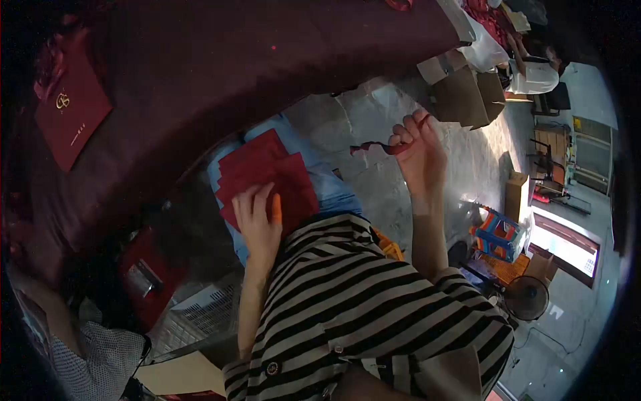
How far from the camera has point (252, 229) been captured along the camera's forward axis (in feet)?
1.045

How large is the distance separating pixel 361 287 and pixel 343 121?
914 mm

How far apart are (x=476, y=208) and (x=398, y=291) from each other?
1968 millimetres

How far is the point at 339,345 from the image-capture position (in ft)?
0.583

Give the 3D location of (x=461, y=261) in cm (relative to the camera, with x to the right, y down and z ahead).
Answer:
(150.8, 58.2, 164.0)

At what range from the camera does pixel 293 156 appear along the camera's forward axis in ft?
1.316

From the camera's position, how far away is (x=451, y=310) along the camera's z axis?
0.564 feet

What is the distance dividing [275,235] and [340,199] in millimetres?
188

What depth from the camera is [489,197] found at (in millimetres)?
1523

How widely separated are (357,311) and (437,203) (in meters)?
0.203

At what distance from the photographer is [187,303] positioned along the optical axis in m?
1.012

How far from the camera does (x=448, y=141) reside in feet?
4.030

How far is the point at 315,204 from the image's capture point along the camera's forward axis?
441mm

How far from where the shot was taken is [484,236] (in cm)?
153.3

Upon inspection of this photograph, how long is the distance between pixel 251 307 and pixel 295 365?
6.86 inches

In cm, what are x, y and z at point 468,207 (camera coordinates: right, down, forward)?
(146.4, 2.7, 153.5)

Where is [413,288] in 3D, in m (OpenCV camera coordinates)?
(0.124, 0.105, 0.220)
